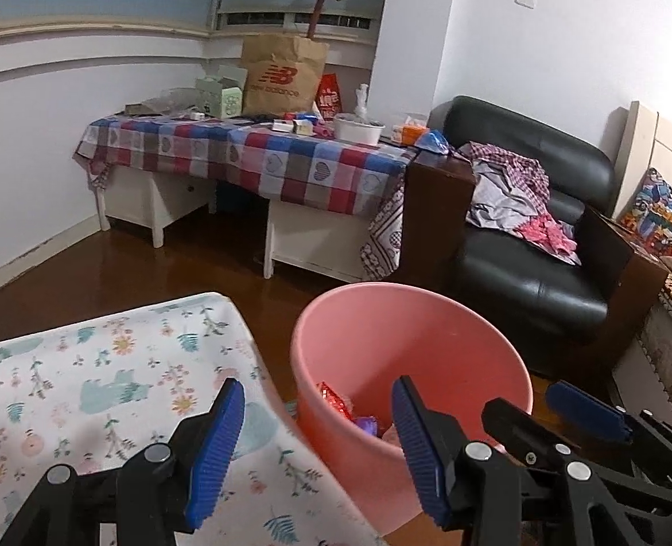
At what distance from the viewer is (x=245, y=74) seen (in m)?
1.215

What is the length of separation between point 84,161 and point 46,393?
141.4 cm

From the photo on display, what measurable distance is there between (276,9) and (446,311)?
181.5cm

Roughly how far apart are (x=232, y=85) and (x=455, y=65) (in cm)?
94.9

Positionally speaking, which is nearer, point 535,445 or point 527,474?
point 527,474

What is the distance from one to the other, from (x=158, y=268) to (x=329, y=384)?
42.27 inches

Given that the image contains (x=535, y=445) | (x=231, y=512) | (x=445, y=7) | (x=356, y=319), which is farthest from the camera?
(x=445, y=7)

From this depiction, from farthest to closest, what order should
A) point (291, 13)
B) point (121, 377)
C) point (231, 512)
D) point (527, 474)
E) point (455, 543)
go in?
point (291, 13)
point (455, 543)
point (121, 377)
point (231, 512)
point (527, 474)

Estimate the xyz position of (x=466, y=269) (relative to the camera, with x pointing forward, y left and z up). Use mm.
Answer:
(921, -355, 13)

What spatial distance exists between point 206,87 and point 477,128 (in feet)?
3.541

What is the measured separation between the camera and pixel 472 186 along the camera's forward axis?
85.2 cm

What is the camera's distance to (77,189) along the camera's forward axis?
1.200 meters

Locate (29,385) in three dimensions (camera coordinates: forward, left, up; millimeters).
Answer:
(207, 263, -92)

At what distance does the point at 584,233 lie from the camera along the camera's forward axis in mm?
1079

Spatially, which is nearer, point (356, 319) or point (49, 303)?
point (356, 319)

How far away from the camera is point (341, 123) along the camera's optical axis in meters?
1.099

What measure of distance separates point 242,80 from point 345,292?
1232 mm

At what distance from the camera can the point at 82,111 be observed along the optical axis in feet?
3.528

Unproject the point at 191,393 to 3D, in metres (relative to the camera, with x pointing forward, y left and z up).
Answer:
(0.257, 0.116, -0.097)

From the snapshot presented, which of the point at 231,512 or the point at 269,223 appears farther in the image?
the point at 269,223

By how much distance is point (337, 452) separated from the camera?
0.756 ft

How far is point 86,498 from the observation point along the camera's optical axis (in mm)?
54

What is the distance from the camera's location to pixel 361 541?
0.563 feet
